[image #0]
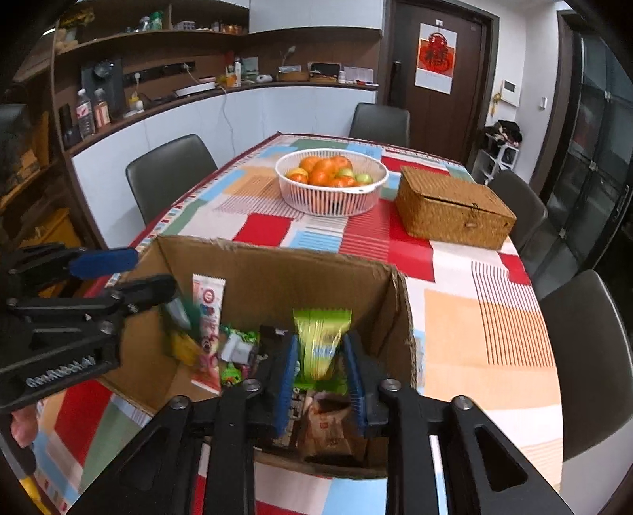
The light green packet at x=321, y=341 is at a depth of 11.3 cm.
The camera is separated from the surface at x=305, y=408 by 20.7 cm.
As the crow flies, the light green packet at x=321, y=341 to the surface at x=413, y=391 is 5.2 cm.
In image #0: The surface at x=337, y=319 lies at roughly 11.9 cm from the camera.
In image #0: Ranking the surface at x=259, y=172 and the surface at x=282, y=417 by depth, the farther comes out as the surface at x=259, y=172.
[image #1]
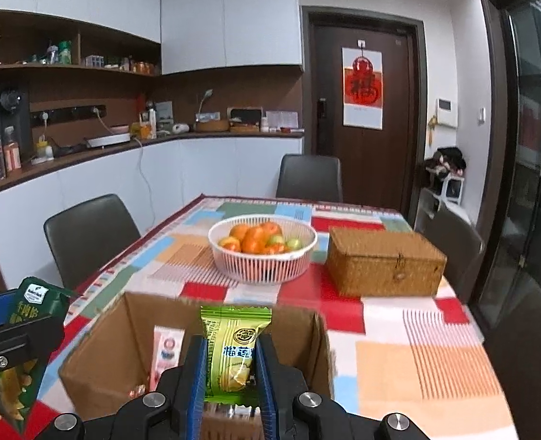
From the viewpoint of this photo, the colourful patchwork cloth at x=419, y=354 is 41.7 cm away.
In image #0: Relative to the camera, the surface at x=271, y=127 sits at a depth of 174.9 cm.
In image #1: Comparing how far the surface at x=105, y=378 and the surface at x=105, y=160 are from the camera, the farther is the surface at x=105, y=160.
